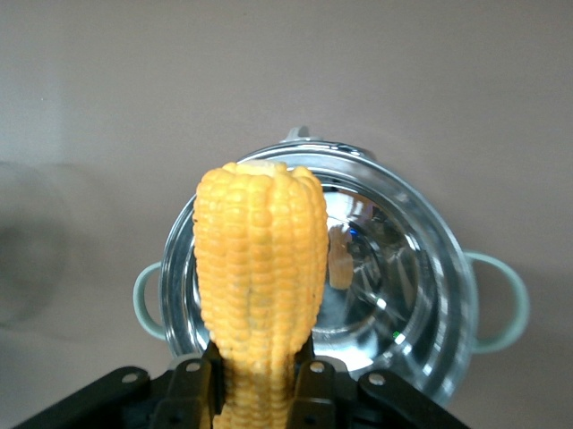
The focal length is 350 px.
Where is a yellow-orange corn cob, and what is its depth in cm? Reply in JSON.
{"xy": [260, 216], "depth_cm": 10.7}
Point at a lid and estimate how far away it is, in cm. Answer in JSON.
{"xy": [398, 313], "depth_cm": 29.3}
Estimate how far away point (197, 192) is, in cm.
11.6
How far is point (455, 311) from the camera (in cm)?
24.2
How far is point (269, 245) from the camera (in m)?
0.109
